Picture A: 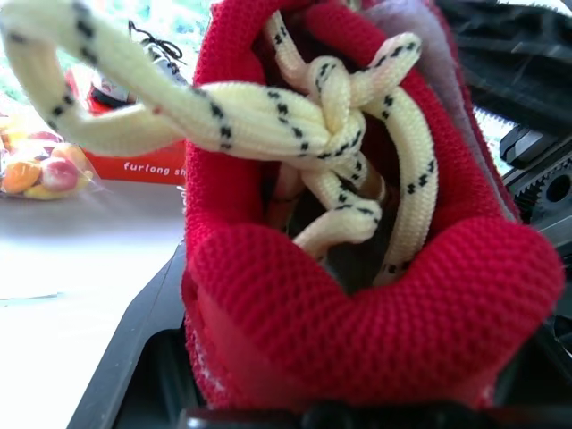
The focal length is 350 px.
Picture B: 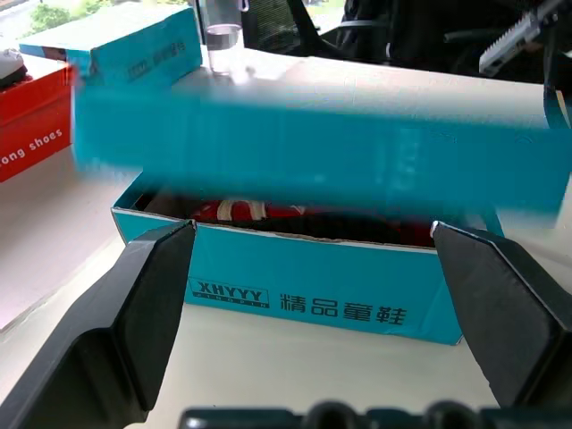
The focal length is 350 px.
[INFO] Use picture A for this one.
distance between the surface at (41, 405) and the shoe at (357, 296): 0.20 m
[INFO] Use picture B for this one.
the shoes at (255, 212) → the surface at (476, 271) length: 0.16 m
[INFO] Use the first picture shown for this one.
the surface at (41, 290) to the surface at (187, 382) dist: 0.21 m
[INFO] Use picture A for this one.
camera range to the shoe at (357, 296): 0.06 m
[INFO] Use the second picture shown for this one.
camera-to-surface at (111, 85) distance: 0.39 m
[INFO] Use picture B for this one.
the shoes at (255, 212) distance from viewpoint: 0.22 m
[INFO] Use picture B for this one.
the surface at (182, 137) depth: 0.14 m
